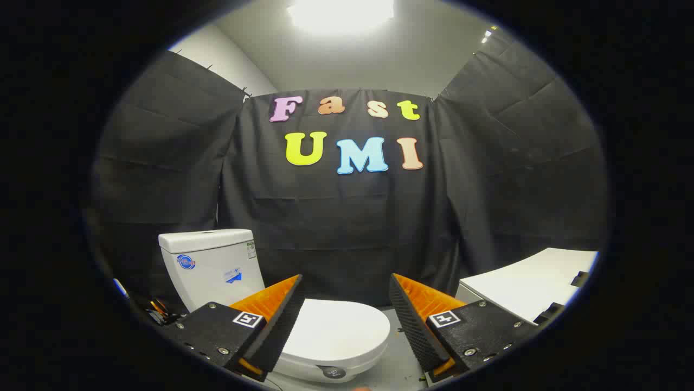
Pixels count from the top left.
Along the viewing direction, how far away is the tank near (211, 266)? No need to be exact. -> 0.34m
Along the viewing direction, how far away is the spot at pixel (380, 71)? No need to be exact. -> 2.03m
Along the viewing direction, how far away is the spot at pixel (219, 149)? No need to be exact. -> 1.06m
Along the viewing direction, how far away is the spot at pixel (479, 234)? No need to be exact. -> 0.79m
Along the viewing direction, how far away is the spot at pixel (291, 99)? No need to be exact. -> 1.39m
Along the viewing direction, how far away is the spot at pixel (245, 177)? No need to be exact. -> 1.12m
